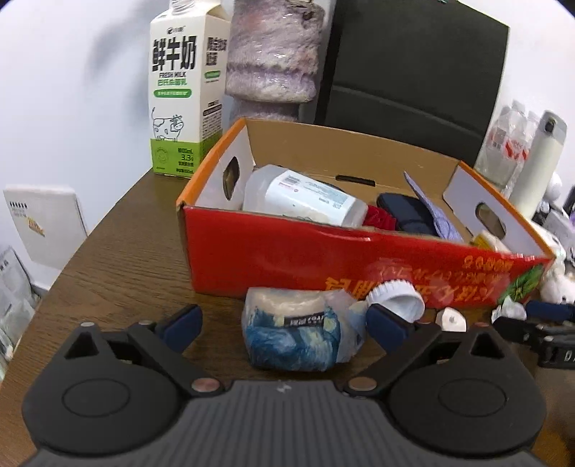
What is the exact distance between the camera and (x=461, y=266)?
0.154 metres

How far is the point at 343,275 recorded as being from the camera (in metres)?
0.161

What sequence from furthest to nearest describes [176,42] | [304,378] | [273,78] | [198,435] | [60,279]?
[273,78]
[176,42]
[60,279]
[304,378]
[198,435]

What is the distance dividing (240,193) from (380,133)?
21.3cm

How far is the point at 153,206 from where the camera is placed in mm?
259

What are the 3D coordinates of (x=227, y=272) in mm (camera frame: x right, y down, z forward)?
(-36, 20, 163)

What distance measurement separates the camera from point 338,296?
15.6cm

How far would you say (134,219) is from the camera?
0.781ft

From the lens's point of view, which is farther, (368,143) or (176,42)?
(368,143)

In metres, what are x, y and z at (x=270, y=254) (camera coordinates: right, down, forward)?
(-0.008, 0.008, 0.152)

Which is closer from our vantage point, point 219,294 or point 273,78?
point 219,294

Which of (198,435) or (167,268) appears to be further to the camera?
(167,268)

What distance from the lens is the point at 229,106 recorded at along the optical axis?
0.332m

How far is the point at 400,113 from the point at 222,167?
25.8 cm

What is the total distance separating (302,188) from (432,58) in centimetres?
30.0

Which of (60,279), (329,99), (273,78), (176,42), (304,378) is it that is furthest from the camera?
(329,99)

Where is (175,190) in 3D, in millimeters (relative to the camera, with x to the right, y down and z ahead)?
(-126, -57, 287)

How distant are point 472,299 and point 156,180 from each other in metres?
0.361

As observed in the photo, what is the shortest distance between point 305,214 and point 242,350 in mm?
93

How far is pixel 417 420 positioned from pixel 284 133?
1.098ft

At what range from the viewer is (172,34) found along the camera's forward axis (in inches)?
8.01

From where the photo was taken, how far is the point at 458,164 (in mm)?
334

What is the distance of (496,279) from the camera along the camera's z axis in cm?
16.5
